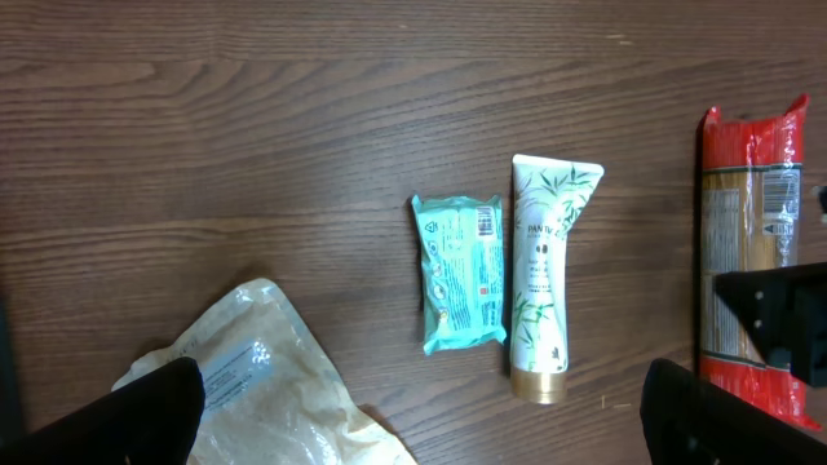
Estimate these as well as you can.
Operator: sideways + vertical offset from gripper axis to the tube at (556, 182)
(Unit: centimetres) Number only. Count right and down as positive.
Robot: [+12.0, +4.7]
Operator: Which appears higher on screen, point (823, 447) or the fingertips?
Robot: the fingertips
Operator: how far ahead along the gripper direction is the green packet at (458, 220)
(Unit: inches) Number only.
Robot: 9.7
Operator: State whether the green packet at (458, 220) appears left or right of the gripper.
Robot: right
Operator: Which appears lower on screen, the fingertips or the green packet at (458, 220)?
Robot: the fingertips
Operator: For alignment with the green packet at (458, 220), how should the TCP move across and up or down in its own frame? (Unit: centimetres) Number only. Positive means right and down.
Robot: [+3.5, +7.0]
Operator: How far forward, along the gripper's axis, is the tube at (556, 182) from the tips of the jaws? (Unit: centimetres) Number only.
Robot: 27.2
